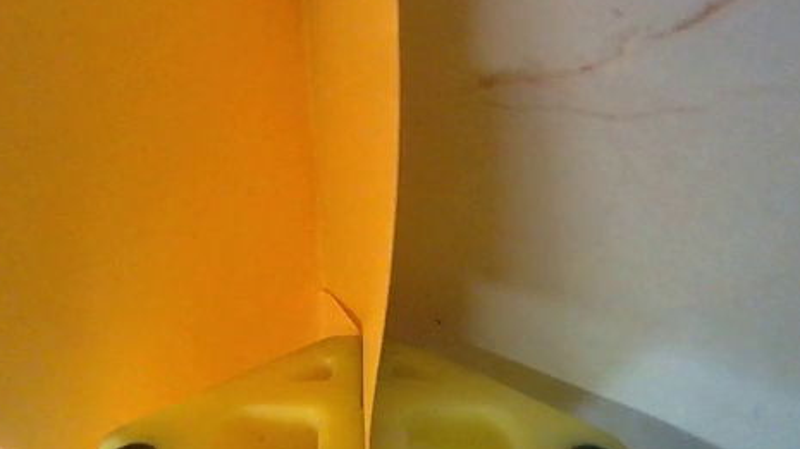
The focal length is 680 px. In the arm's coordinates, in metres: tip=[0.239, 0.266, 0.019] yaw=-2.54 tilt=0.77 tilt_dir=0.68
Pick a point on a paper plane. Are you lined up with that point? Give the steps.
Paper plane: pixel (67, 61)
Going straight down, the gripper lands at: (403, 338)
Error right in the picture: about -0.032 m
Error up in the picture: about 0.043 m
Picture right, in the arm's axes = (cos(yaw), sin(yaw)) = (cos(-2.54), sin(-2.54)) = (-0.824, -0.566)
Picture up, in the arm's axes = (-sin(yaw), cos(yaw)) = (0.566, -0.824)
Move = error right * picture right + error up * picture up = -0.032 * (-0.824, -0.566) + 0.043 * (0.566, -0.824) = (0.051, -0.017) m
Target = tip + move = (0.239, 0.266) + (0.051, -0.017) = (0.290, 0.249) m
Distance to move = sqrt(0.051^2 + (-0.017)^2) = 0.054 m
Lined up (within 0.02 m)? 0.054 >= 0.02, so no
